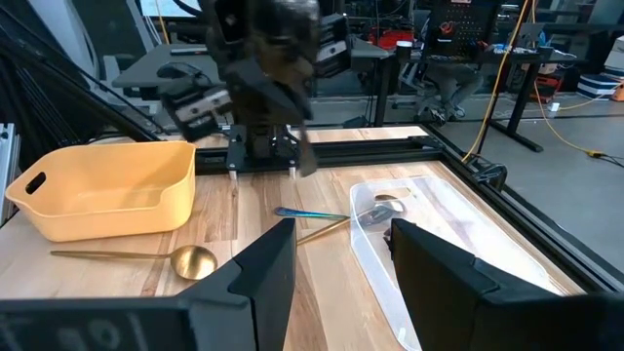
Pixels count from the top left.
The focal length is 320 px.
Sideways, where's the gold spoon located at (191, 257) compared to the fingertips in centimeters? Round it. Format: JSON Use signs: + is right. Answer: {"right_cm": -16}
would 30 cm of forward travel leave the gripper short of the gold spoon located at (191, 257)
Format: JSON Answer: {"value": false}
